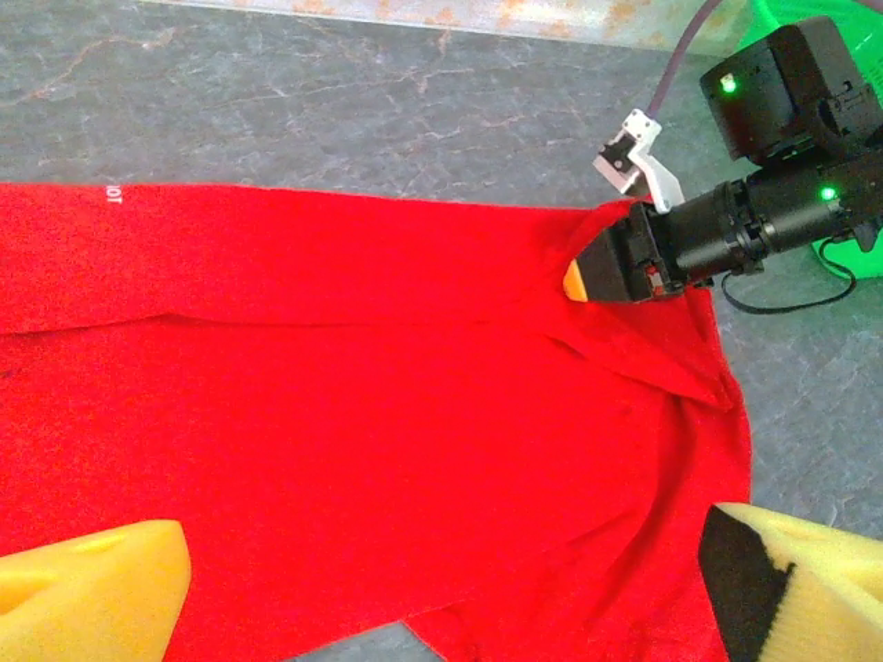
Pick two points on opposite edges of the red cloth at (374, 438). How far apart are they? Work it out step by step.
Real span ≈ 30.8 cm
Endpoints: (374, 199), (374, 625)
Apparent span = 625 − 199 = 426 px
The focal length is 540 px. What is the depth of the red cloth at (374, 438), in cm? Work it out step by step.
Distance from the camera = focal length × real span ÷ apparent span = 540 × 30.8 ÷ 426 = 39.0 cm
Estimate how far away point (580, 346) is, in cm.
43.8
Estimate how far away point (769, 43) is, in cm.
30.3
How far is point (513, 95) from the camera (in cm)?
56.0
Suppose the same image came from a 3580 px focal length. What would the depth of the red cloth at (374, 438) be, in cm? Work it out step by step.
Distance from the camera = focal length × real span ÷ apparent span = 3580 × 30.8 ÷ 426 = 258.8 cm
